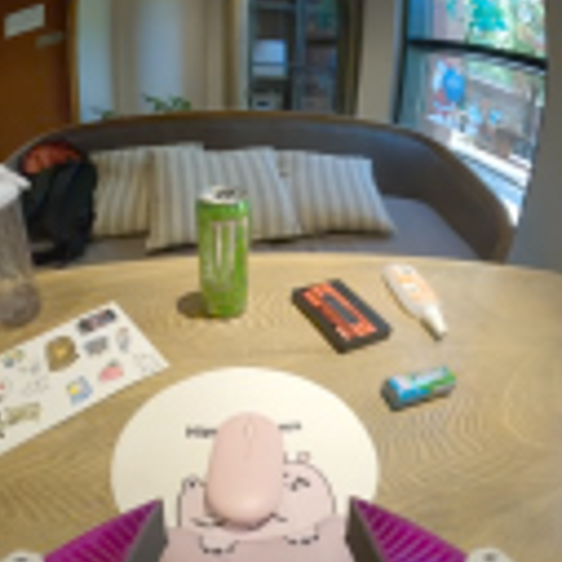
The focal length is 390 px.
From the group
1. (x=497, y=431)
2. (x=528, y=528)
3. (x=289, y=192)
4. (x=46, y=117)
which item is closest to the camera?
(x=528, y=528)

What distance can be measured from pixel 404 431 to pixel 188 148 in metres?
1.23

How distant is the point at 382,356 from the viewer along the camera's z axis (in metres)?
0.43

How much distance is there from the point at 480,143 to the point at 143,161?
5.172 feet

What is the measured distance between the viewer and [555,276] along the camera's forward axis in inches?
27.88

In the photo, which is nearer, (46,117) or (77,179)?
(77,179)

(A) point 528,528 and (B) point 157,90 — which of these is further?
(B) point 157,90

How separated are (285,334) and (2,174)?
1.304 feet

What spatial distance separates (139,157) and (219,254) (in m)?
1.05

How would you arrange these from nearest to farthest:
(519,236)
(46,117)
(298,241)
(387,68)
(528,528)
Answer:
(528,528), (298,241), (519,236), (387,68), (46,117)

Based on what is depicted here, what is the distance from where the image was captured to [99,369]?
1.240ft

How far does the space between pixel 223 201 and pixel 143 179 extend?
37.64 inches

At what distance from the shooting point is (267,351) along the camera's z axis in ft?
1.39

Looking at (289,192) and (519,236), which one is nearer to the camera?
(289,192)

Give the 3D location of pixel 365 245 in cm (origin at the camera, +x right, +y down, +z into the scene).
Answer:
(24.8, -11.1, 113.0)

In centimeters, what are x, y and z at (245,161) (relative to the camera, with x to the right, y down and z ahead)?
(-11.3, -41.5, 128.6)

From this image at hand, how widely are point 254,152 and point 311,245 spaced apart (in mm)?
449

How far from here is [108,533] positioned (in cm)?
10.0

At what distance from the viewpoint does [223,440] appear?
31.0 cm

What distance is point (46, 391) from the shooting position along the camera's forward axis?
344mm

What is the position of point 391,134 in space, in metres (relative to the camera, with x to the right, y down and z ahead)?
(0.451, -0.610, 1.458)

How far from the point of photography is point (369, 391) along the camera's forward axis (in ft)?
1.25

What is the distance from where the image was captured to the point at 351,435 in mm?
329
